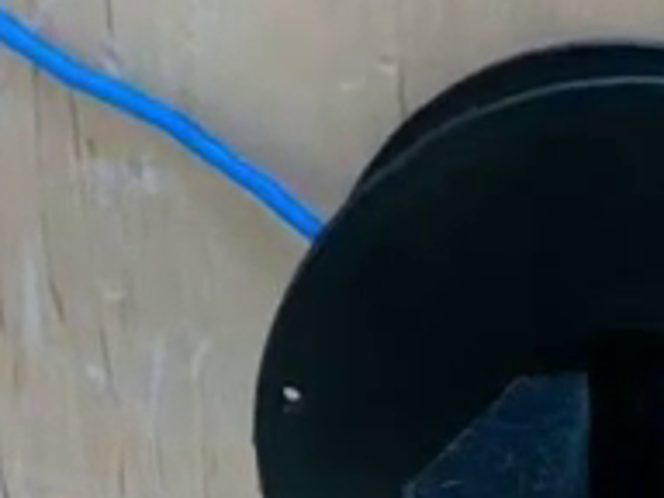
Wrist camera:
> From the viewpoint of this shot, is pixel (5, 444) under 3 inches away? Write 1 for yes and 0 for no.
0
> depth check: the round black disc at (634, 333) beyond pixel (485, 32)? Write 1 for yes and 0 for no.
0
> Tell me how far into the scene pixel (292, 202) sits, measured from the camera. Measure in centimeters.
Estimated at 13.3 centimeters.
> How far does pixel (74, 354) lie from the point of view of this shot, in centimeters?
The depth is 14.5 centimeters.
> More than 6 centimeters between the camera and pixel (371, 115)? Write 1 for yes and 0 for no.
1
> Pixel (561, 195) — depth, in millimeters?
Depth: 101 millimeters.
